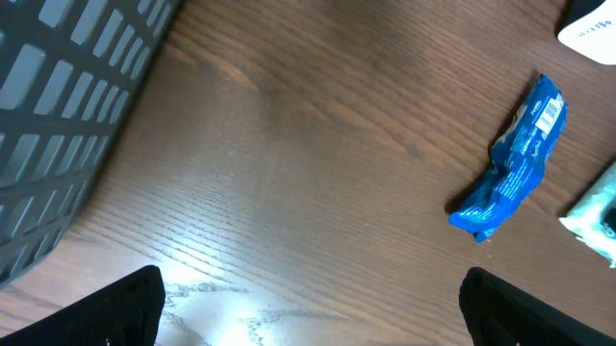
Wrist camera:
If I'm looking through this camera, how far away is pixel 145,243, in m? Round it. Its depth is about 0.28 m.
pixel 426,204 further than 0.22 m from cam yes
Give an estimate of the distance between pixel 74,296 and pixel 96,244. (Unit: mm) Estimated: 50 mm.
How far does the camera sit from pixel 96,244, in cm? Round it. Somewhere near 27 cm.
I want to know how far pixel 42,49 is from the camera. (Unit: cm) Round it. Somewhere near 14 cm.
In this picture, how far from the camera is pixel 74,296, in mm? Roughly 273 mm from the viewpoint.
